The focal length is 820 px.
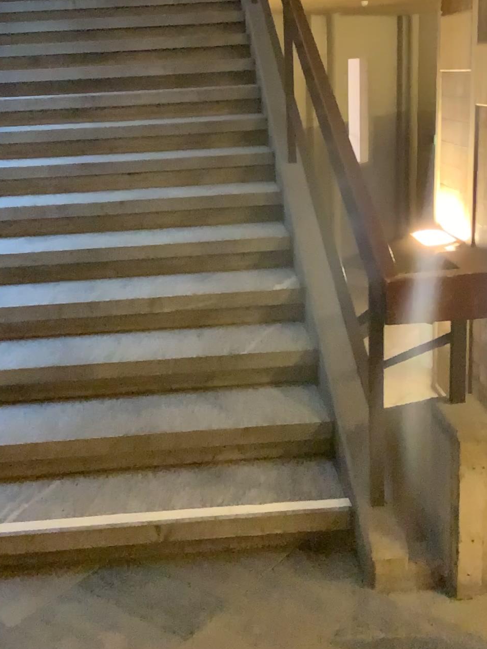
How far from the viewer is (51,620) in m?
2.34

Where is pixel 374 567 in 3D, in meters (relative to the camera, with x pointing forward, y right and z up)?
(2.49, 0.39, -0.72)

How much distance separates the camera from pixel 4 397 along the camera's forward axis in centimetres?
307

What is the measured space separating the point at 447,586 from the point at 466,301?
850 mm

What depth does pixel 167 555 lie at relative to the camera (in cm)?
260

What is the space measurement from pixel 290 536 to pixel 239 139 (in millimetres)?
2472

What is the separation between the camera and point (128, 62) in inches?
190

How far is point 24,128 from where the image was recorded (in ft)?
14.3

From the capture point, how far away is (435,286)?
2113 millimetres

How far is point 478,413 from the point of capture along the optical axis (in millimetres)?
2357

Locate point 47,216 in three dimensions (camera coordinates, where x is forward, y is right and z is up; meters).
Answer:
(3.82, -0.93, 0.51)

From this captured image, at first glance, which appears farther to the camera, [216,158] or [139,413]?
[216,158]

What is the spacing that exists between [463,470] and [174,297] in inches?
61.4

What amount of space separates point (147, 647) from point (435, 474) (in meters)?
1.03

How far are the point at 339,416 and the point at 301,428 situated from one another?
0.24 m

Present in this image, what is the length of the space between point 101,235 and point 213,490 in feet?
4.89

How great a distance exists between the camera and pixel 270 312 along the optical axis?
3.41 meters

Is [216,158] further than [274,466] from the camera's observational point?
Yes

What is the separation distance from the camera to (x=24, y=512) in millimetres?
2626

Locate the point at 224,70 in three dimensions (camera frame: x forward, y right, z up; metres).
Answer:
(4.83, -0.11, 1.53)
